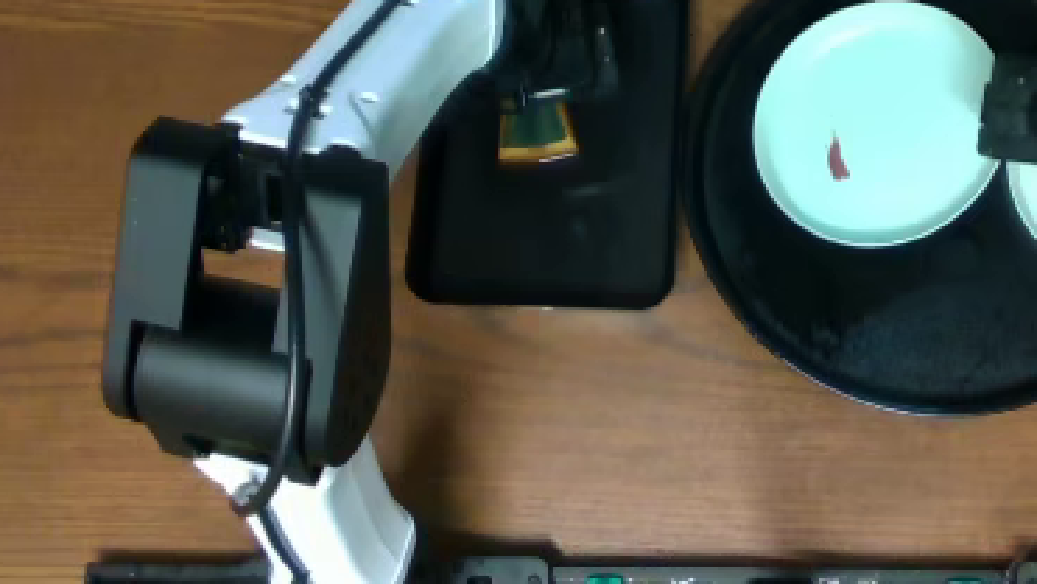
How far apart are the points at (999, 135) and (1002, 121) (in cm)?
0.9
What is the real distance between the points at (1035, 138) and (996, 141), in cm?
2.5
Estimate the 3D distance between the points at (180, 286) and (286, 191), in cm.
5.2
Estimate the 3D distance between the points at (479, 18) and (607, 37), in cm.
23.6
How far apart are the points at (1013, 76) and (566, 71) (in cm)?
28.2
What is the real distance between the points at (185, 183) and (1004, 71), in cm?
47.6
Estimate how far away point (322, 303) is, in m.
0.471
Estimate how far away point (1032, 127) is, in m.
0.767
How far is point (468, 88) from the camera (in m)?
0.826
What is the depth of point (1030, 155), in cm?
77.0
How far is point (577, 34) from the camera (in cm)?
83.4
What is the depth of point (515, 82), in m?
0.823
